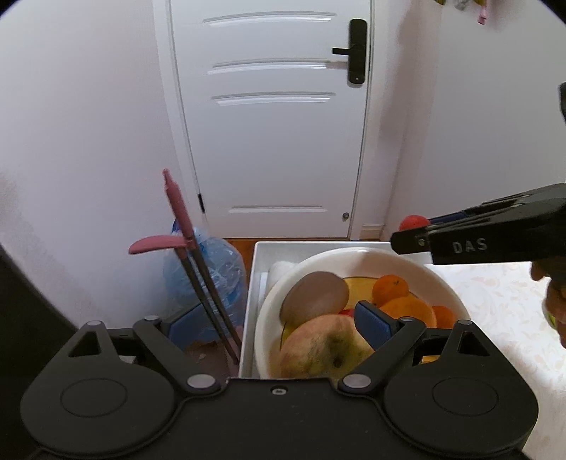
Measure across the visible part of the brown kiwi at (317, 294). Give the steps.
Actual size ≈ 6.3 cm
Endpoints: (280, 309), (346, 284)
Apparent size = √((346 - 280)² + (309 - 284)²) = 71 px
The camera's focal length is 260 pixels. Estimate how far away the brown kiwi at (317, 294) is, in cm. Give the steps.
Depth = focal length × actual size / apparent size = 260 × 6.3 / 71 = 23.1 cm
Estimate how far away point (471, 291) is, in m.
0.26
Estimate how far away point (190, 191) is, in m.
1.23
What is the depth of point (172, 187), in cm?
32.7
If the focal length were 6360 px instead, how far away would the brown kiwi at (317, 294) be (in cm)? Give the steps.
Depth = focal length × actual size / apparent size = 6360 × 6.3 / 71 = 564.3 cm
